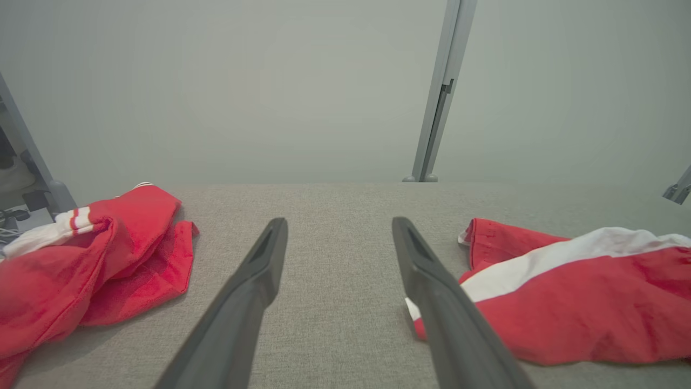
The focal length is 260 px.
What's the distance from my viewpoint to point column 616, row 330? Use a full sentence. From where the picture was taken, point column 616, row 330 is about 19.1 cm away.
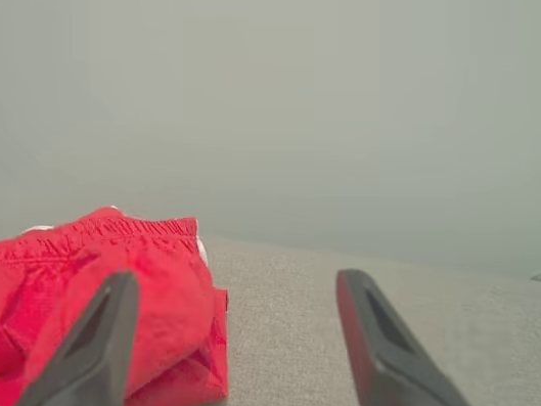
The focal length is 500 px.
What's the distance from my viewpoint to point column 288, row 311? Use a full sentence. From where the picture was taken, point column 288, row 311 is about 35.7 cm away.
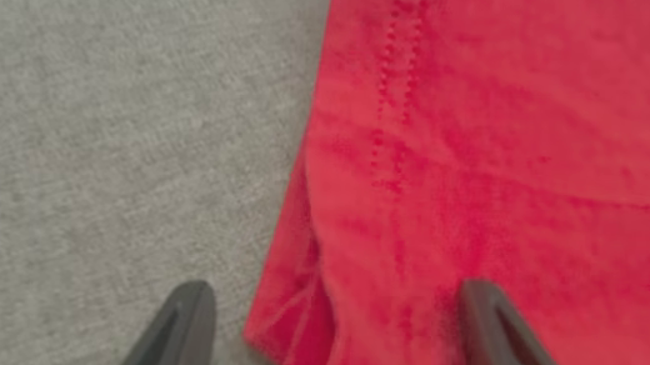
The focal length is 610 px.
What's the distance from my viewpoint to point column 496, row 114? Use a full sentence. From where the picture was taken, point column 496, row 114 is about 12.1 cm away.
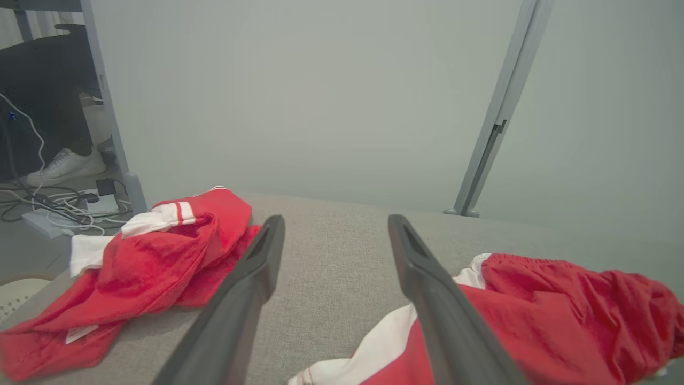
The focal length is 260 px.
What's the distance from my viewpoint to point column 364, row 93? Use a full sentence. From where the picture was taken, point column 364, row 93 is about 63.8 cm away.
